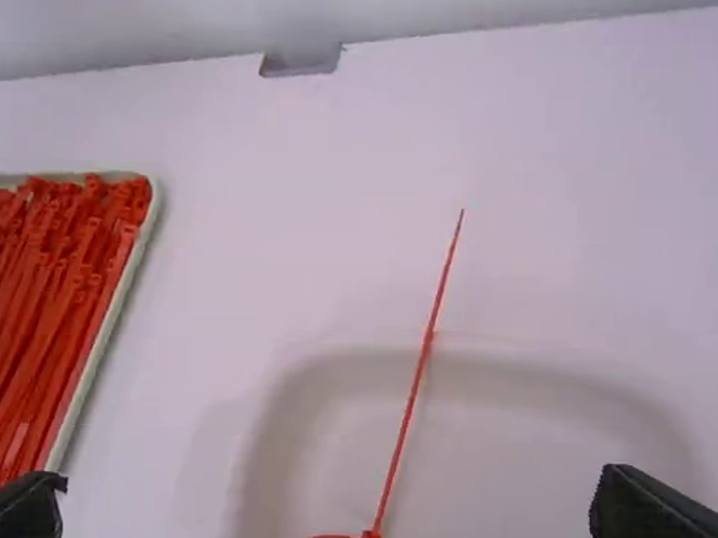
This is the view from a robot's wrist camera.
point column 116, row 54 z distance from camera	51.2 centimetres
point-to-point distance point column 571, row 98–the white bowl at pixel column 540, row 517	25.6 centimetres
point column 56, row 255 ↔ point column 143, row 242 distance	6.0 centimetres
point column 571, row 98 behind the white bowl at pixel column 540, row 517 (depth)	12.7 centimetres
point column 32, row 273 depth from viewpoint	35.9 centimetres
